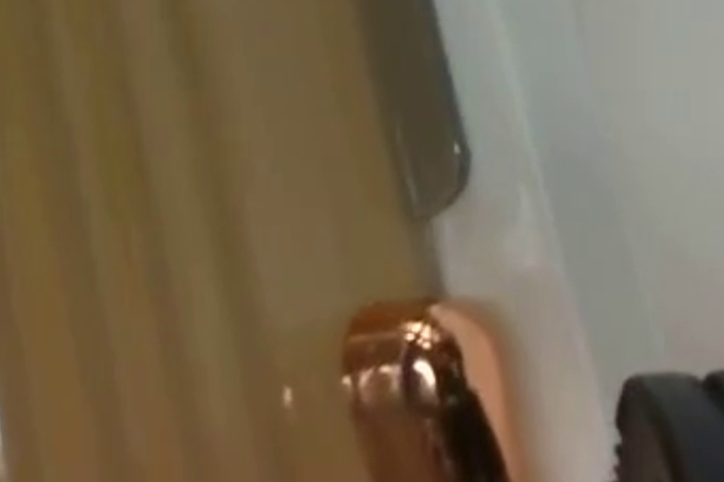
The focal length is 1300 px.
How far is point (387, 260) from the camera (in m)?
0.132
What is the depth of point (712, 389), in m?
0.113
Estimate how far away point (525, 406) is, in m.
0.123
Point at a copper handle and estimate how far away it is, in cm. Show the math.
Position in the image: (427, 438)
Edges: (370, 472), (498, 440)
Size in the image = √((498 - 370)² + (472 - 440)²) = 132 px
Physical size ≈ 1.3 cm
Distance = focal length · physical size / size in the image = 1300 · 1.3 / 132 = 12.8 cm
